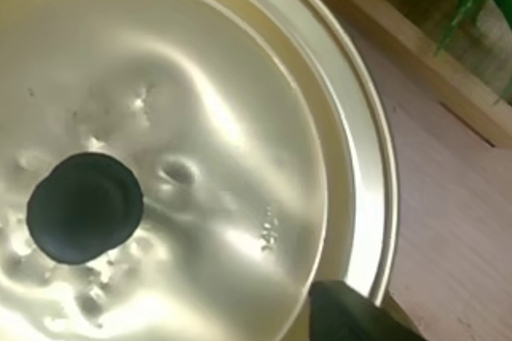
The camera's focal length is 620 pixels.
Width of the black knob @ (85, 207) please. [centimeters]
3.0 centimeters.
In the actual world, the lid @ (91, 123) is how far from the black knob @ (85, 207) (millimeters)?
34 millimeters.
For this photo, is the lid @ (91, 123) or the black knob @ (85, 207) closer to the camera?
The black knob.
